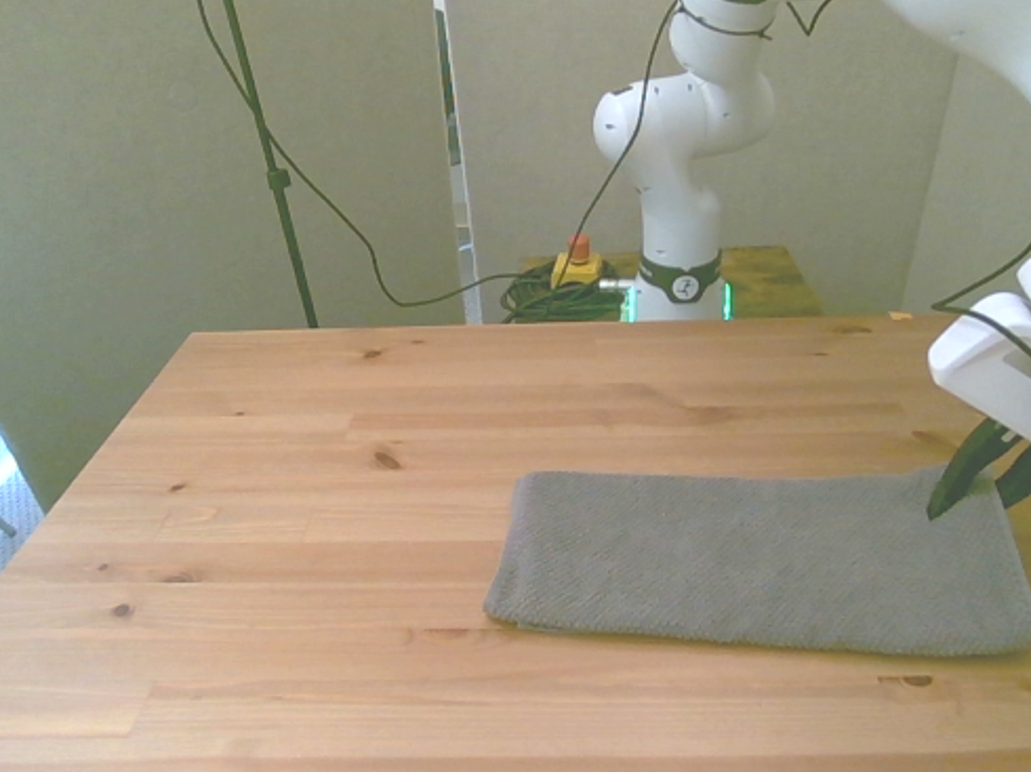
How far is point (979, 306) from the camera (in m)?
0.569
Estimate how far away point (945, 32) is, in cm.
65.1
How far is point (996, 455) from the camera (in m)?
0.600
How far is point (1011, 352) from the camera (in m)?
0.553
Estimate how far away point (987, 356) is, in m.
0.557
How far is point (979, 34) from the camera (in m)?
0.646
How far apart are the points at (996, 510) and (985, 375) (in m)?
0.124
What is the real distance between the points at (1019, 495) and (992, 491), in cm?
2.0
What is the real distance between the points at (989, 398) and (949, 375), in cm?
3.4
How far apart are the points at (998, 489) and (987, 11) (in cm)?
36.8
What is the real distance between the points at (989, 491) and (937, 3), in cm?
37.9
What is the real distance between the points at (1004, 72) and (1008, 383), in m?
0.283
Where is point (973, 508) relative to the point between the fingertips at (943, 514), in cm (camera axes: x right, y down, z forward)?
1.9, -0.6, -0.9
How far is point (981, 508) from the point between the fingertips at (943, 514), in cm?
2.8
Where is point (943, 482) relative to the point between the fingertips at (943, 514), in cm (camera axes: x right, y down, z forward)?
-0.9, -2.7, -1.9
